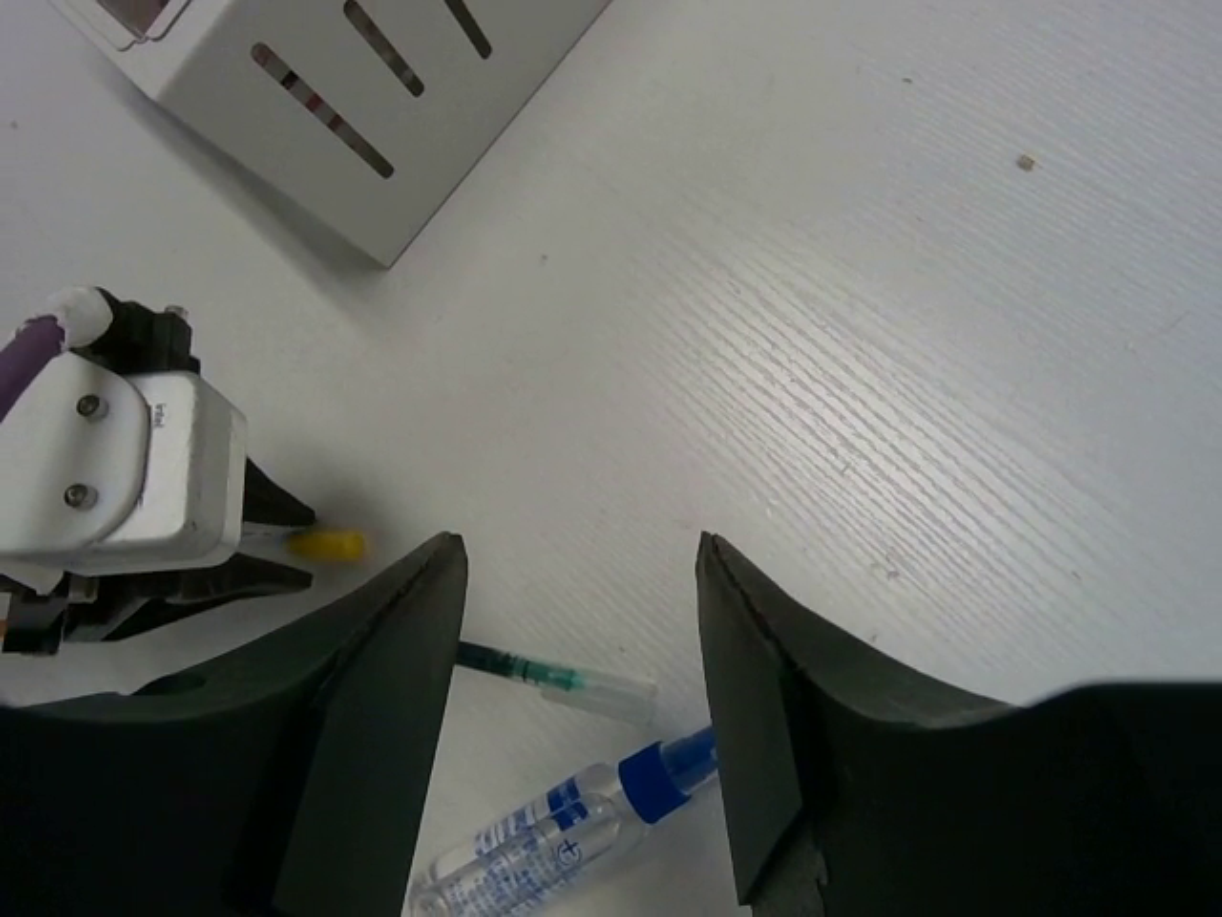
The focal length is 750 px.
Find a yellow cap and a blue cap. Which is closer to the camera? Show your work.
Yellow cap: pixel (316, 543), depth ≈ 31.9 cm
Blue cap: pixel (659, 778), depth ≈ 24.9 cm
Comparison: 24.9 < 31.9
Closer: blue cap
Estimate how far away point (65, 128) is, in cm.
41.7
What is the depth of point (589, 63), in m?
0.326
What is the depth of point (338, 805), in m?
0.082
